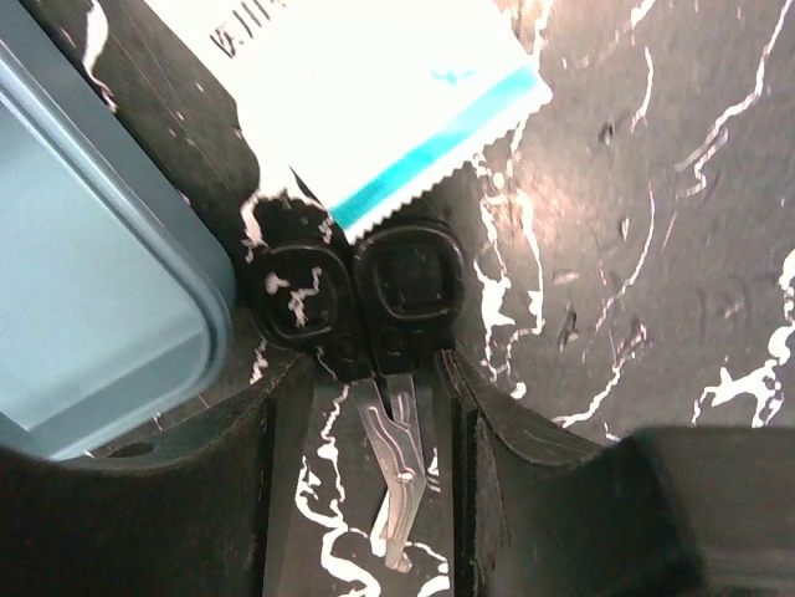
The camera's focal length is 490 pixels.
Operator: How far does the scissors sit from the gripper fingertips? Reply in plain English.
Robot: 17 mm, roughly.
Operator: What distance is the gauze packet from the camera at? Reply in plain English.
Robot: Roughly 113 mm.
